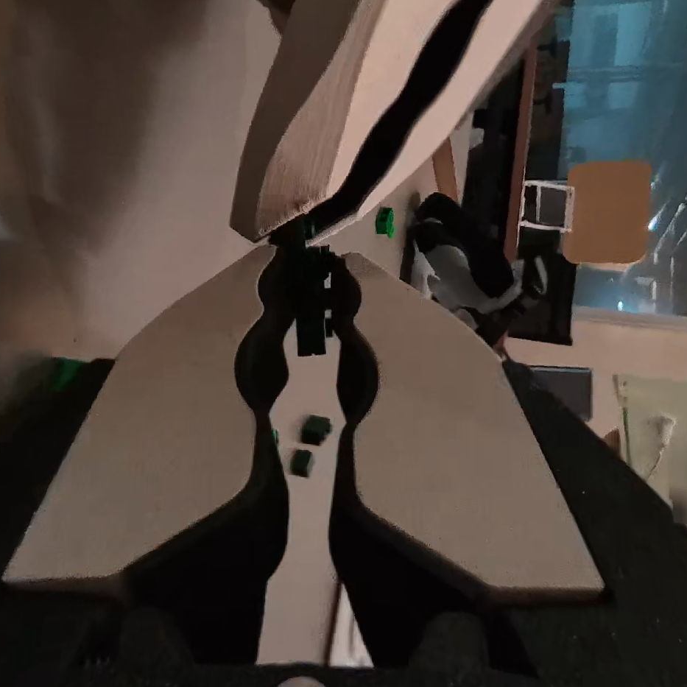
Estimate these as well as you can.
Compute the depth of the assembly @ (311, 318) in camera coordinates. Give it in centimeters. 13.2 cm
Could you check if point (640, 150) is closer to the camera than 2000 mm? no
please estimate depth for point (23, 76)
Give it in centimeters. 10.7 cm
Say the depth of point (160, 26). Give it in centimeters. 14.5 cm
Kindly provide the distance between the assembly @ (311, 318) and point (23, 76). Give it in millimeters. 75 mm
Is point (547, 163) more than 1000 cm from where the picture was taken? no
